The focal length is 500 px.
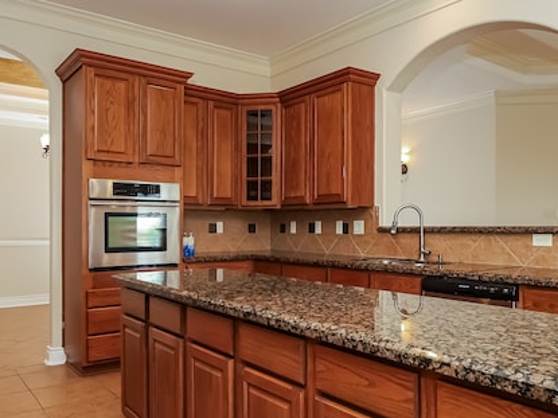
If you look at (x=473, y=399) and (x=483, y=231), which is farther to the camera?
(x=483, y=231)

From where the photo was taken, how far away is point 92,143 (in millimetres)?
3734

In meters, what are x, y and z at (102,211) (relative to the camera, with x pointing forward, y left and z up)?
(3.75, 1.33, -0.02)

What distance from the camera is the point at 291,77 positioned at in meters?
5.22

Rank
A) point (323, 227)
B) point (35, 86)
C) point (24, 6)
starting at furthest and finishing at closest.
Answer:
1. point (35, 86)
2. point (323, 227)
3. point (24, 6)

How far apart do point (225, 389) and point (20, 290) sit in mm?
6176

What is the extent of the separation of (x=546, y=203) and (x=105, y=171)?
488 cm

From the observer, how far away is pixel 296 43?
4.99m

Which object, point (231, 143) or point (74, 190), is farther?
point (231, 143)

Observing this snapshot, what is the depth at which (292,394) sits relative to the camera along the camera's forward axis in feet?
4.79

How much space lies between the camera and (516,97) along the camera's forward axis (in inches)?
239

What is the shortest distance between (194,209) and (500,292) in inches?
119

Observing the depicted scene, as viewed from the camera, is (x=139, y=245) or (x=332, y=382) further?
(x=139, y=245)

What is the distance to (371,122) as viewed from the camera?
4217 mm

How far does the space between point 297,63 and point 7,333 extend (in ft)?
13.4

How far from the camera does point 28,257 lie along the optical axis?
275 inches

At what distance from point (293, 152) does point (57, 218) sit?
210 cm

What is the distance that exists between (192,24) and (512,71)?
347 cm

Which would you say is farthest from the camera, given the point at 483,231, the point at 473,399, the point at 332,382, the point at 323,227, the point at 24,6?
the point at 323,227

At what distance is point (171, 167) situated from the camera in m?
4.13

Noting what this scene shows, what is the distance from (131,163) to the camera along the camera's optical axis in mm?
3924

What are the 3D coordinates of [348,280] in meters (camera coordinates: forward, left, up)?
(3.61, -0.51, -0.52)

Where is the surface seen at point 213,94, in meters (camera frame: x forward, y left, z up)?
(4.74, 0.62, 1.07)
